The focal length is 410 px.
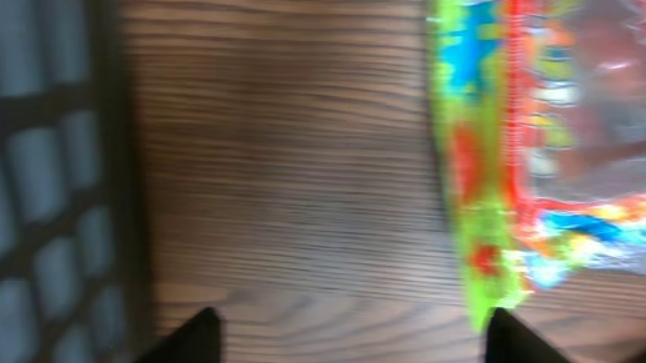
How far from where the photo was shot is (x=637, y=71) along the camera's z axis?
0.138m

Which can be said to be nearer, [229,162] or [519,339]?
[519,339]

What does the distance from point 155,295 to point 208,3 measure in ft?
0.535

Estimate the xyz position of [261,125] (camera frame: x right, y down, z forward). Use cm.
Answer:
(-2.8, -2.6, 19.2)

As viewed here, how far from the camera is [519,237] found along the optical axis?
0.157m

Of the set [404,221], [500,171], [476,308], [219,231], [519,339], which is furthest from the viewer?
[219,231]

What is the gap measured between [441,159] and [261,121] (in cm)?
8.5

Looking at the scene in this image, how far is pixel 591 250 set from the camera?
0.153m

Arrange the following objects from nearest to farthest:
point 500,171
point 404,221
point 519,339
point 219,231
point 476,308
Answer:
point 519,339 < point 500,171 < point 476,308 < point 404,221 < point 219,231

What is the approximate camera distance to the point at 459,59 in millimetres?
152

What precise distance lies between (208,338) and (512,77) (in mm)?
130

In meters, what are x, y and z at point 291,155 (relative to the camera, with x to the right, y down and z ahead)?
(-0.015, -0.012, 0.194)

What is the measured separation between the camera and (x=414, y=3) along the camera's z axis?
16.2 cm

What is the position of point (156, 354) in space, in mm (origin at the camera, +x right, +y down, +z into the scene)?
(-28, 29, 69)

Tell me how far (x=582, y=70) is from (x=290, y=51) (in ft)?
0.376

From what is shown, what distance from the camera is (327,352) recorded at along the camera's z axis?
23.4 cm

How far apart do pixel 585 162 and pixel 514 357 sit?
0.100 m

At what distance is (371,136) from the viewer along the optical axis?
0.184m

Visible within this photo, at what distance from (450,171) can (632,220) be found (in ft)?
0.229

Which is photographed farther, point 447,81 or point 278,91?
point 278,91

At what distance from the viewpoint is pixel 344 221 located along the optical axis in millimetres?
202

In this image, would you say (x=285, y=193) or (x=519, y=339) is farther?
(x=285, y=193)

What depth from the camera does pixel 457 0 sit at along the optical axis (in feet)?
0.485
